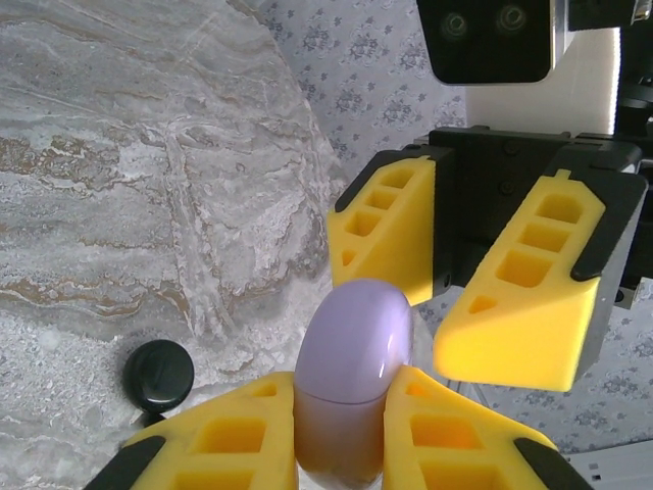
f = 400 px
<question>What distance separates point (30, 372) from the camera, in centimeters?</question>
<answer>Point (30, 372) sits about 23.0 cm away.</answer>
<question>distance camera point (437, 306)
Measure in centimeters.</question>
<answer>Around 75.4 cm.</answer>
<question>What's farther from the viewpoint: point (102, 224) or point (463, 282)?</question>
<answer>Point (102, 224), I'd say.</answer>
<question>Distance between point (30, 372) and point (463, 282) please
Measure in centimeters.</question>
<answer>Best guess: 24.6 cm.</answer>
<question>Relative to point (484, 268), how far back does point (65, 39) sit, in centimeters?</question>
<answer>Something like 22.4 cm.</answer>
<question>Say the depth of point (212, 253). Measure in centimeters.</question>
<answer>That's 37.0 cm.</answer>
